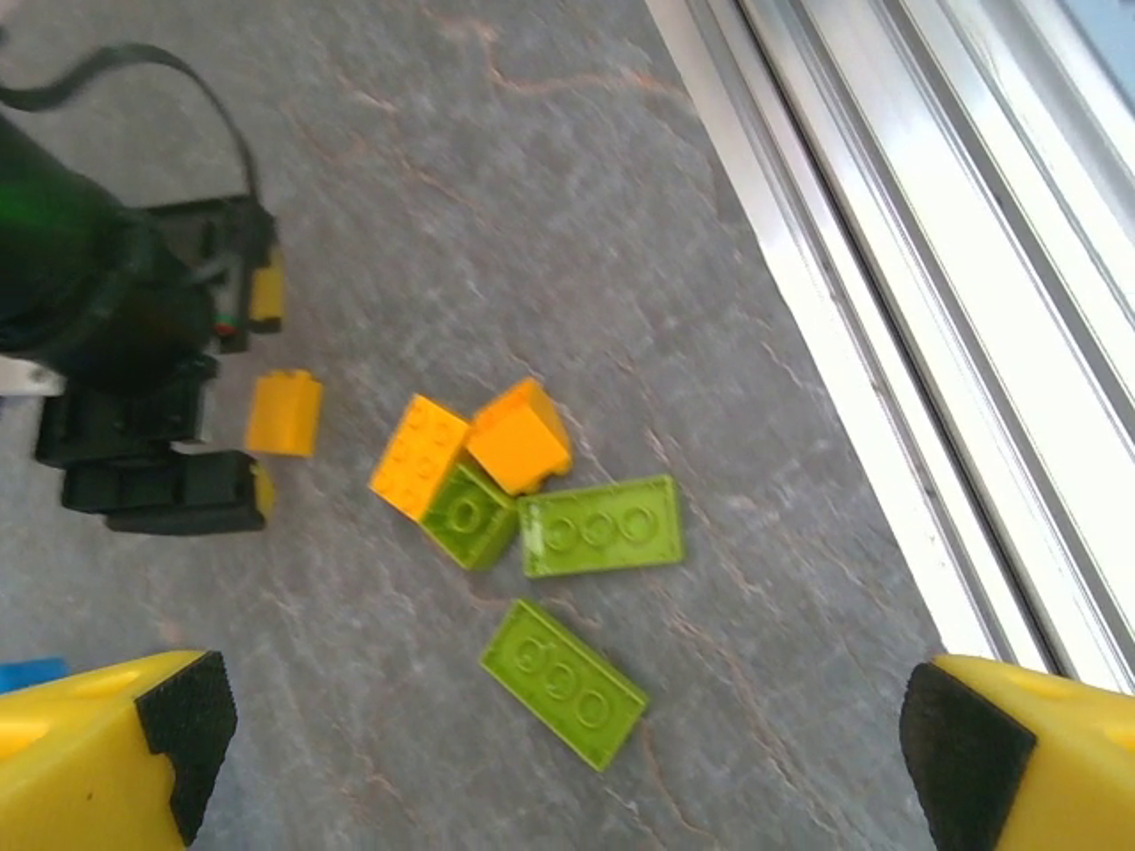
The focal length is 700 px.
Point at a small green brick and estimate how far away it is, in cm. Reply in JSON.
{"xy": [470, 518], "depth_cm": 29.4}
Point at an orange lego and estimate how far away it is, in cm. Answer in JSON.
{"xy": [518, 438], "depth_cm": 27.9}
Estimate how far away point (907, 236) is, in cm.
25.5
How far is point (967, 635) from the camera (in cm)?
22.5
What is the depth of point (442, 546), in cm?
31.4
